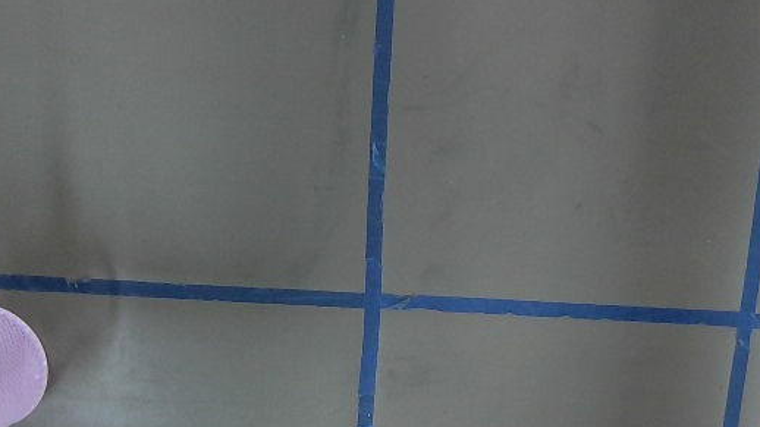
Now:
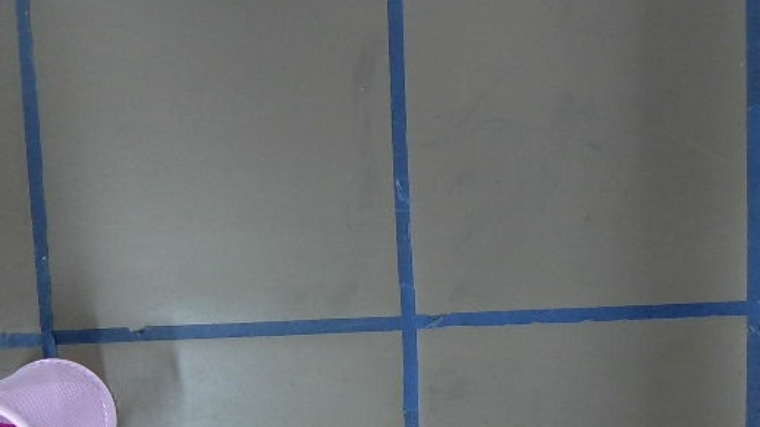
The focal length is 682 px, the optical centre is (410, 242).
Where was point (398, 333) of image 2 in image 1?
[360, 311]
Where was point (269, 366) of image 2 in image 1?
[217, 333]
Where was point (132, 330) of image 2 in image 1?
[70, 281]
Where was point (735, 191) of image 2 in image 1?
[743, 192]
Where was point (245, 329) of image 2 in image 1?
[194, 291]
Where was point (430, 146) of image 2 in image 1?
[414, 109]
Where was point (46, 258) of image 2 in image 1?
out of view
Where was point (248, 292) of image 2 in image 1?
[200, 252]
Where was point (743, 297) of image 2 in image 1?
[735, 307]
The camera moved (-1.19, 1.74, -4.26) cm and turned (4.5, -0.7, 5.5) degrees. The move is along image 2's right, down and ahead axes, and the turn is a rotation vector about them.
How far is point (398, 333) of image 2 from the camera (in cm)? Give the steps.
Same point in image 1: (360, 311)
Lens distortion: small
Without the rotation = (360, 311) rotated by (-4.5, 0.7, -5.5) degrees = (377, 370)
Parallax in y = 370 - 333 = 37 px
Pixels from centre = 370 - 242 = 128 px
Depth = (focal length * move down - pixels from centre * move ahead) / parallax = (682 * 1.74 - 128 * (-4.26)) / 37 = (1186.68 - (-545.28)) / 37 = 1731.96 / 37 = 46.8 cm
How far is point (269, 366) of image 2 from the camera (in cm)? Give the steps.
Same point in image 1: (217, 333)
Lens distortion: small
Without the rotation = (217, 333) rotated by (-4.5, 0.7, -5.5) degrees = (235, 406)
Parallax in y = 406 - 366 = 40 px
Pixels from centre = 406 - 242 = 164 px
Depth = (focal length * move down - pixels from centre * move ahead) / parallax = (682 * 1.74 - 164 * (-4.26)) / 40 = (1186.68 - (-698.64)) / 40 = 1885.32 / 40 = 47.1 cm
